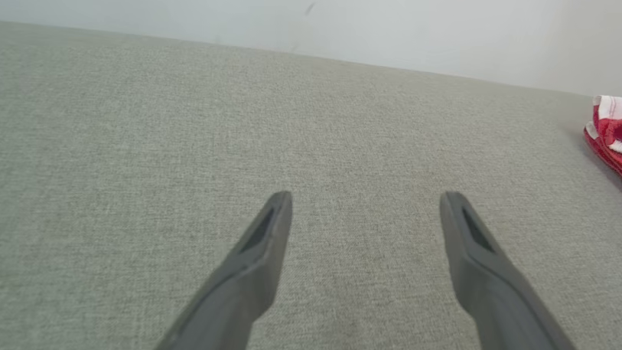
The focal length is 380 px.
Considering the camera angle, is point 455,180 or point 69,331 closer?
point 69,331

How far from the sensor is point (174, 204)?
0.184 metres

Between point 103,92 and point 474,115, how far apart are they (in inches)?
11.51

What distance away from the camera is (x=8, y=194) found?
174mm

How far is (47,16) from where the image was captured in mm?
455

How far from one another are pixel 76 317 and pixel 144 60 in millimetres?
203

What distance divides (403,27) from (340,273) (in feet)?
1.559

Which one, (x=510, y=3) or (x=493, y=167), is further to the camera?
(x=510, y=3)

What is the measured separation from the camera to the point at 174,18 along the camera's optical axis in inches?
19.01

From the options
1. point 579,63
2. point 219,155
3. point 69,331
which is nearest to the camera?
point 69,331

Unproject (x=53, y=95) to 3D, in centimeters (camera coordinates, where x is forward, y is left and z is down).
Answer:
(23.1, 14.9, -4.6)

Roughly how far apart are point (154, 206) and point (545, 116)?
1.288ft

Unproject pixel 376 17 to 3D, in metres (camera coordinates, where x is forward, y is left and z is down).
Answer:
(0.528, -0.094, -0.228)

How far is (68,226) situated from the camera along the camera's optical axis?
16.7 centimetres

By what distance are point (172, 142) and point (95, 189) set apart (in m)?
0.047

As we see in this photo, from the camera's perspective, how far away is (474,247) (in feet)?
0.253

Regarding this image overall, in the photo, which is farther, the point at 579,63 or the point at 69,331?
the point at 579,63

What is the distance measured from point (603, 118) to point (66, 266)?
0.414m

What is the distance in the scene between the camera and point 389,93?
1.076 feet

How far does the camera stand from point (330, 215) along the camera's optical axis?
0.196 m

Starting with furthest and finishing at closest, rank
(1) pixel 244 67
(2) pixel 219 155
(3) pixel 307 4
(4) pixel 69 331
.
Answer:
1. (3) pixel 307 4
2. (1) pixel 244 67
3. (2) pixel 219 155
4. (4) pixel 69 331

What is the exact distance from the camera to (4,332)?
135mm

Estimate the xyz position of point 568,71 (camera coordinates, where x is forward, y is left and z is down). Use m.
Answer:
(0.661, -0.500, -0.201)
